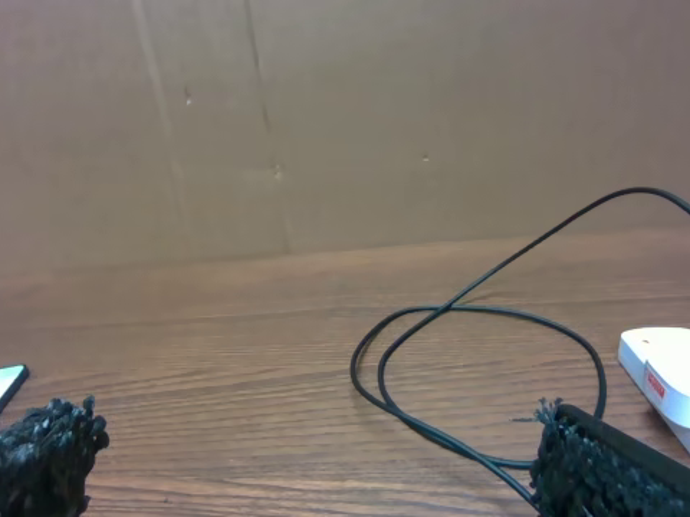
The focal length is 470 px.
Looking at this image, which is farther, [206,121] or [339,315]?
[206,121]

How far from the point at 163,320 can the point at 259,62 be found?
12.86 inches

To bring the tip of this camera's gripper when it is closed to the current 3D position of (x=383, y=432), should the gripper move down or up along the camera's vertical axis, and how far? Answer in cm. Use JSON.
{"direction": "down", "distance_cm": 9.1}

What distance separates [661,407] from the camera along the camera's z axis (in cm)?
28.9

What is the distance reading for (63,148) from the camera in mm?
614

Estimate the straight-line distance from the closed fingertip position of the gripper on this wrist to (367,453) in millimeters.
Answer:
250

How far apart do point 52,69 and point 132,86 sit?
0.109 metres

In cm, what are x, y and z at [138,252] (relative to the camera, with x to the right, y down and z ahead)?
(-30.3, -1.0, 66.9)

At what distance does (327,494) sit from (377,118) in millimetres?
423

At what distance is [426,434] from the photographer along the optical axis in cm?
33.1

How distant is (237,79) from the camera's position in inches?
22.13

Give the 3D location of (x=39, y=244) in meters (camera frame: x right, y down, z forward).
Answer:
(-0.462, -0.021, 0.678)

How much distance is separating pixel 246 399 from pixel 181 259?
341mm

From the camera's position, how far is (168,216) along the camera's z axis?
64.2cm

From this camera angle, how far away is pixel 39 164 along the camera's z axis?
0.627m

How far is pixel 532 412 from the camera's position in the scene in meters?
0.337

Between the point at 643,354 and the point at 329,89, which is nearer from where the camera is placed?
the point at 643,354

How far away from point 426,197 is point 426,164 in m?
0.042

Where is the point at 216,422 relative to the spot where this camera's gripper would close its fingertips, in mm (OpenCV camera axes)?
(-98, 97, 272)

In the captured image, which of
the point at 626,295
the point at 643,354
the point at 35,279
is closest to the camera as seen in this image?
the point at 643,354

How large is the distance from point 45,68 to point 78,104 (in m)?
0.057

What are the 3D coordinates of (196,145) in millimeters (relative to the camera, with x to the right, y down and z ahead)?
(-195, -148, 599)

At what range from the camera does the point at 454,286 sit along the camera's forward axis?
0.511m

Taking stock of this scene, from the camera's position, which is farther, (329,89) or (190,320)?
(329,89)

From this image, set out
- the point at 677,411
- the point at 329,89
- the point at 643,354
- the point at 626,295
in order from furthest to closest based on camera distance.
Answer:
1. the point at 329,89
2. the point at 626,295
3. the point at 643,354
4. the point at 677,411

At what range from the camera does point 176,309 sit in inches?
21.54

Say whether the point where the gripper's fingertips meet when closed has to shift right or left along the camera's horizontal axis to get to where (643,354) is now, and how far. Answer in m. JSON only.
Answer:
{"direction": "right", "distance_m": 0.205}
